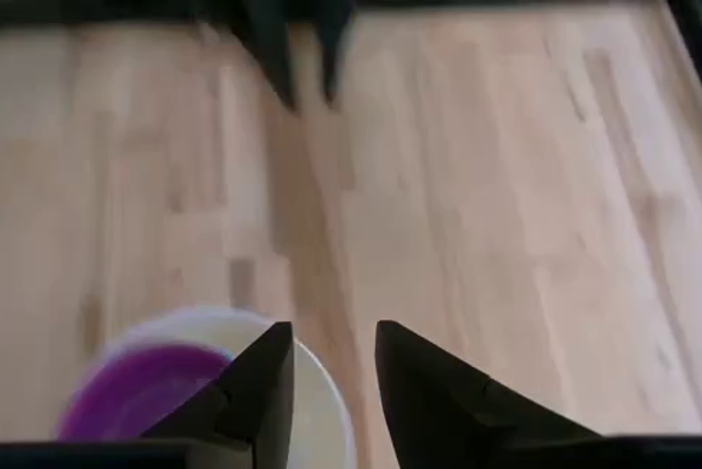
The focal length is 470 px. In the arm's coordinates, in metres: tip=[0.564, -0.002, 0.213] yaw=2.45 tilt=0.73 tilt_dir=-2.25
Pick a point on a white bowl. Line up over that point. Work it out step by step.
White bowl: pixel (323, 429)
Where the gripper would land: (316, 395)
Offset right in the image ≈ 0.003 m
Offset up in the image ≈ -0.017 m
Image right, in the arm's axes = (cos(yaw), sin(yaw)) = (cos(2.45), sin(2.45)) = (-0.770, 0.638)
Image up, in the arm's axes = (-sin(yaw), cos(yaw)) = (-0.638, -0.770)
Move = offset right * image right + offset up * image up = 0.003 * (-0.770, 0.638) + (-0.017) * (-0.638, -0.770) = (0.009, 0.015) m
Target = tip + move = (0.564, -0.002) + (0.009, 0.015) = (0.573, 0.013) m
Length of the move = sqrt(0.009^2 + 0.015^2) = 0.017 m
Lined up already (within 0.02 m)? 0.017 < 0.02, so yes
